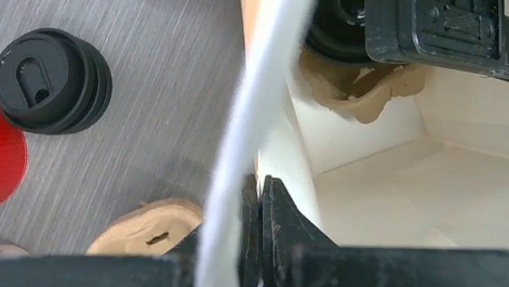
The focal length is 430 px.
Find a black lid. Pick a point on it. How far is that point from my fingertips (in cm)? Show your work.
Where the fingertips would meet: pixel (258, 182), depth: about 14.9 cm
Black lid: pixel (52, 78), depth: about 33.5 cm
Ahead = object depth - fingertip depth = 33.5 - 14.9 = 18.6 cm
Right of the fingertips: about -16.8 cm
Down from the fingertips: about -5.9 cm
Straight-line distance = sqrt(ahead^2 + right^2 + down^2) = sqrt(18.6^2 + (-16.8)^2 + (-5.9)^2) = 25.7 cm
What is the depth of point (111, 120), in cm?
38.5
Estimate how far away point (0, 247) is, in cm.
37.0
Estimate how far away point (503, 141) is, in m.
0.27
